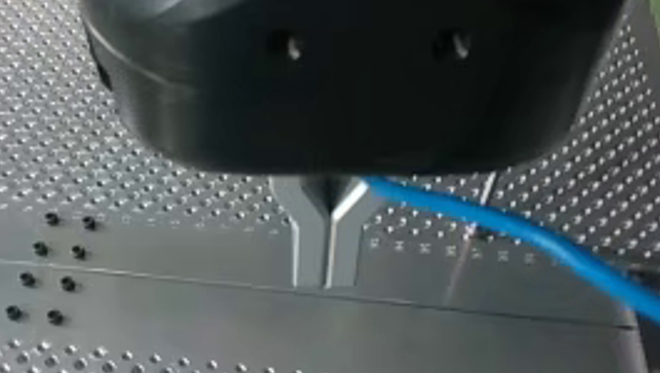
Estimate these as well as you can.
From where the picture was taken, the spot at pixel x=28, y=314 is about 52.7 cm away.
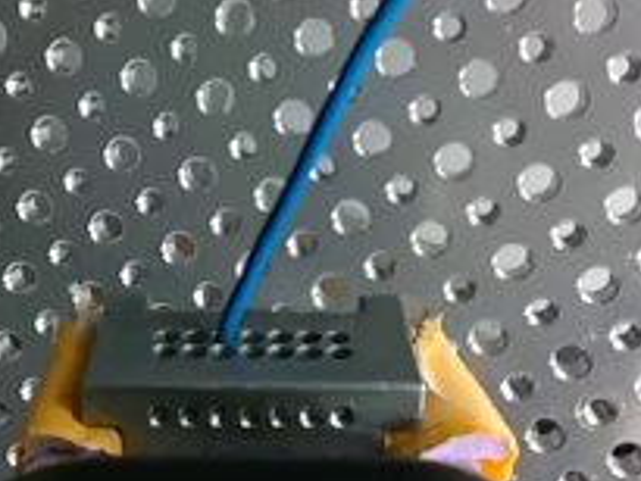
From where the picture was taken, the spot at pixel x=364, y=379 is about 11.1 cm away.
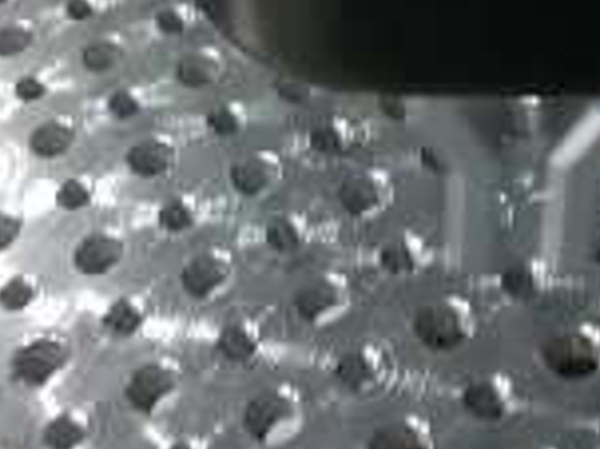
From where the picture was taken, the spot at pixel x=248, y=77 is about 21.9 cm away.
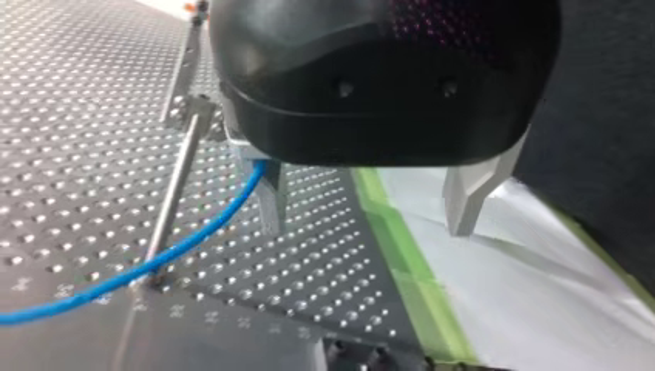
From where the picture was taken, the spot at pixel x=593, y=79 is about 72.9 cm away.
